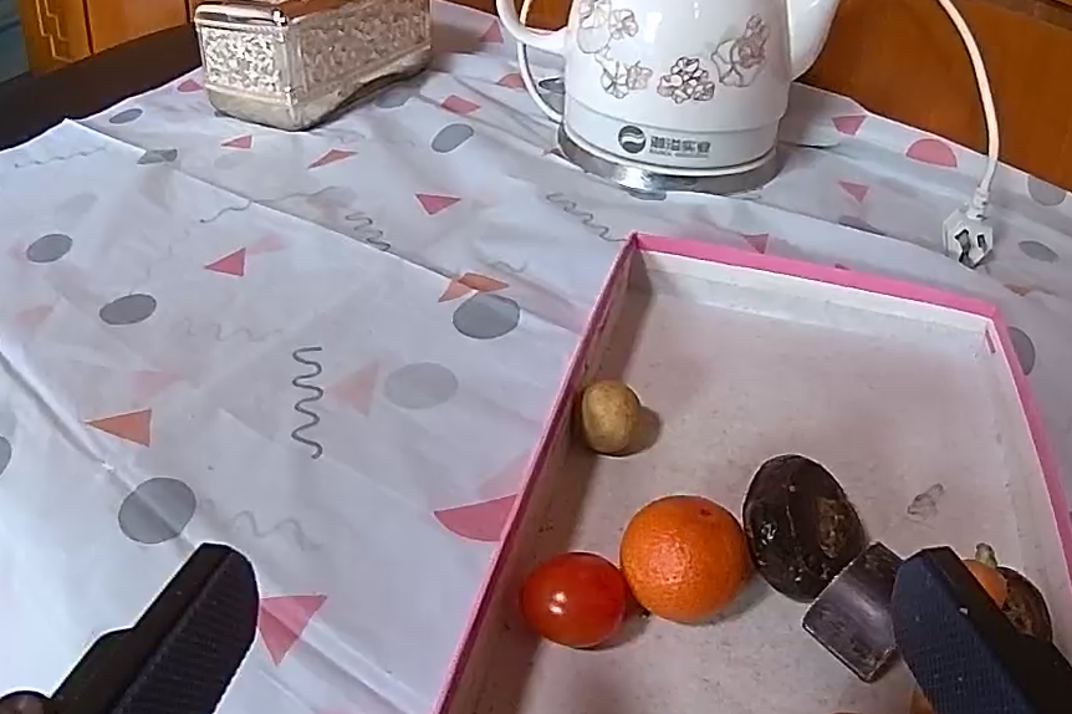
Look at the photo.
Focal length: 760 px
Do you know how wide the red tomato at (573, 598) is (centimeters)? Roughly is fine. It measures about 3 centimeters.
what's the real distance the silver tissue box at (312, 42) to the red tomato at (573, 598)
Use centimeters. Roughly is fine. About 44 centimeters, straight-line.
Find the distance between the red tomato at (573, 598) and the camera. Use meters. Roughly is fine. Somewhere near 0.20 meters.
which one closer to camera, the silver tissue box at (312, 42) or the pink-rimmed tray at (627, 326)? The pink-rimmed tray sits closer.
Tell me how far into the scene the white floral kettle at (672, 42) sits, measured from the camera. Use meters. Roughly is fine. Somewhere near 0.41 meters.
